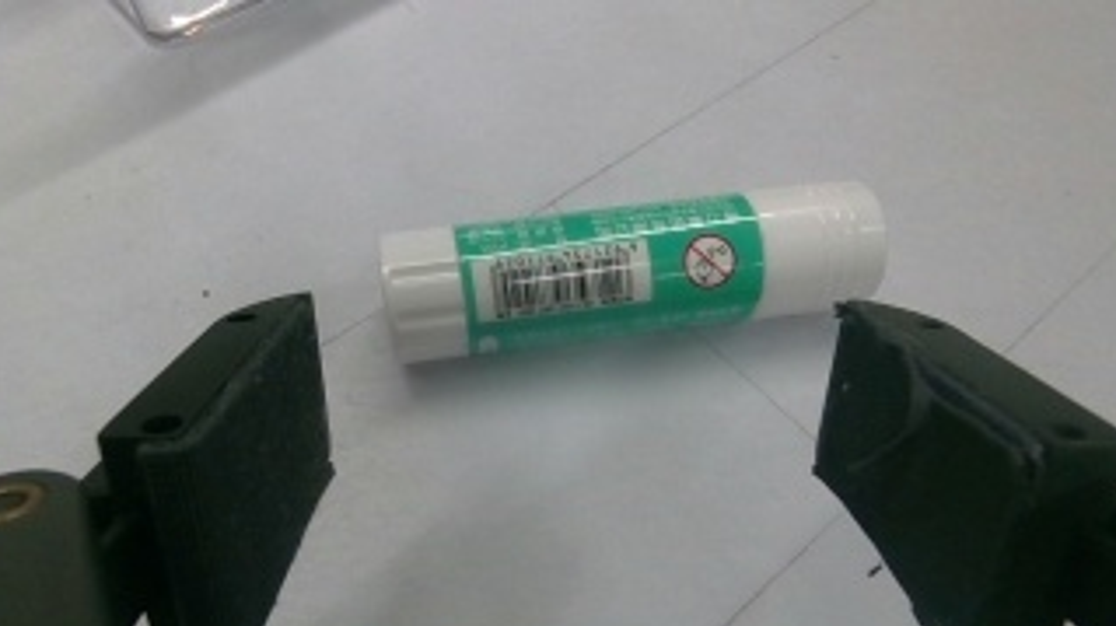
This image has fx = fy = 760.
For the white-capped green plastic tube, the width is 2.3 cm.
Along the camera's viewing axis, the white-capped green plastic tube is 13.7 cm out.
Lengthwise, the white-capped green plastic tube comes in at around 9.5 cm.
